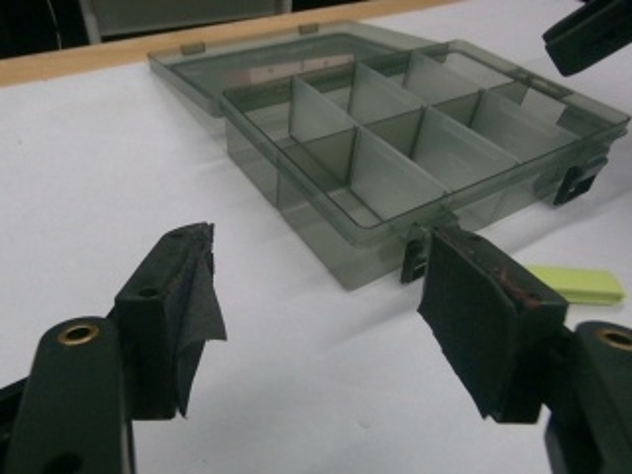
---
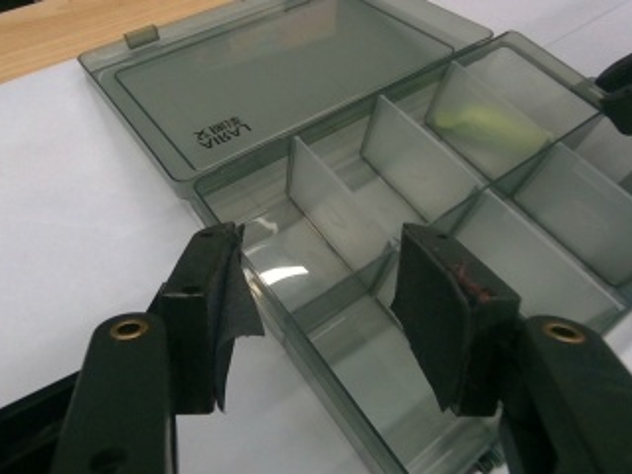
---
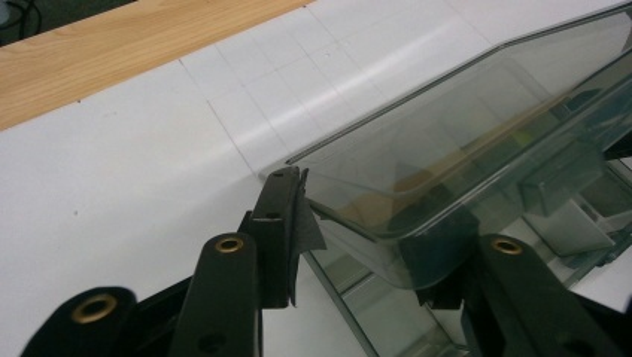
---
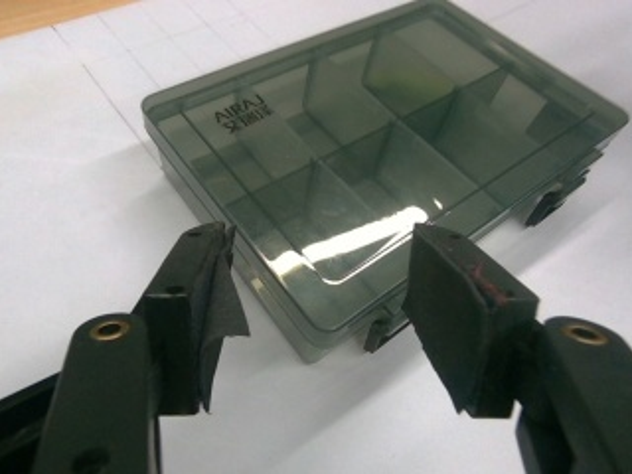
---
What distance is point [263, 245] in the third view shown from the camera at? Looks like 7.9 centimetres.
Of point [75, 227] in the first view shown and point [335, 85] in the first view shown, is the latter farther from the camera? Yes
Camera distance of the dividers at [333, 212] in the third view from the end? That's 24.5 centimetres.
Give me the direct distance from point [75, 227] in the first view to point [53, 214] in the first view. Roughly 2.7 centimetres in a straight line.
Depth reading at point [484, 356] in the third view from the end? Close to 7.8 centimetres.
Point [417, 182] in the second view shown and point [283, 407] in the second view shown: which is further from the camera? My answer is point [417, 182] in the second view shown.
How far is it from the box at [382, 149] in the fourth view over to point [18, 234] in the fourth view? 23.3 centimetres
